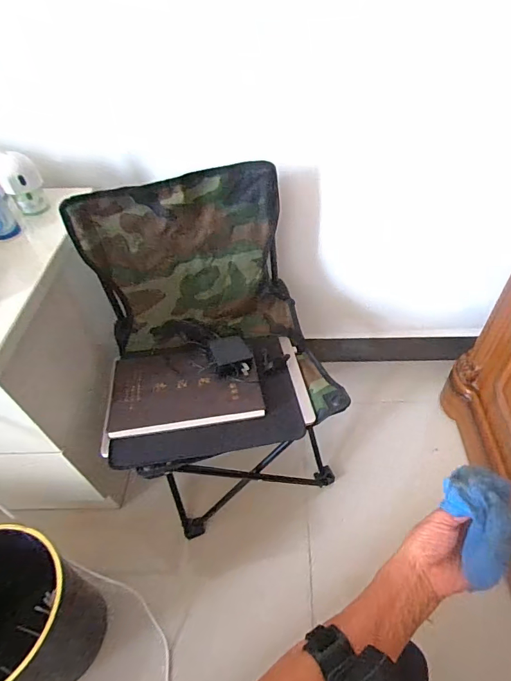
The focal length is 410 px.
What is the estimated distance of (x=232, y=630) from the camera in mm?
735

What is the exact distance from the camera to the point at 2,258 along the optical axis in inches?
29.17

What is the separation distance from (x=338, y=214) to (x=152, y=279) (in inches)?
16.29

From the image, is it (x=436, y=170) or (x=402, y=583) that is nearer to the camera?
(x=402, y=583)

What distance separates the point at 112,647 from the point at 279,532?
35.8cm

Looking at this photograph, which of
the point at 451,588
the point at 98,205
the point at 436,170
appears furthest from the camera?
the point at 436,170

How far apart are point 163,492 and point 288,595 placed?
386 mm

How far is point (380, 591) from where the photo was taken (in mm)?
403

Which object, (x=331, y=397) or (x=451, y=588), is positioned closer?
(x=451, y=588)

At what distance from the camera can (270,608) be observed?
0.752 m

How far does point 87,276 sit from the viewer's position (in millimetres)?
734

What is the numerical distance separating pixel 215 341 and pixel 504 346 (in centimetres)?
54.5

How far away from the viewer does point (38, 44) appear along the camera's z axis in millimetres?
1001

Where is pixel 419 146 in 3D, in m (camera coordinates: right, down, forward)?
(0.356, -0.414, 0.870)

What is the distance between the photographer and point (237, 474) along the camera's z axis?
73.5 cm

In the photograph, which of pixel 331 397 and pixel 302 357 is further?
pixel 302 357

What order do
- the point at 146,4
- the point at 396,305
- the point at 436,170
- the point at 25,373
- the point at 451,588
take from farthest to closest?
1. the point at 146,4
2. the point at 396,305
3. the point at 436,170
4. the point at 25,373
5. the point at 451,588

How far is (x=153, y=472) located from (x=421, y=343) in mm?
714

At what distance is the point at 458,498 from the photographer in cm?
42.2

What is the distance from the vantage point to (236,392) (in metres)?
0.671

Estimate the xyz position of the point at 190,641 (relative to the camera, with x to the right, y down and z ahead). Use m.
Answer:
(-0.113, 0.543, 0.726)

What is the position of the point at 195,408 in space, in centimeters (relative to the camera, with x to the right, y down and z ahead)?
(-8.9, 11.0, 65.5)

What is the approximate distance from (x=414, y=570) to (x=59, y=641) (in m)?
0.588
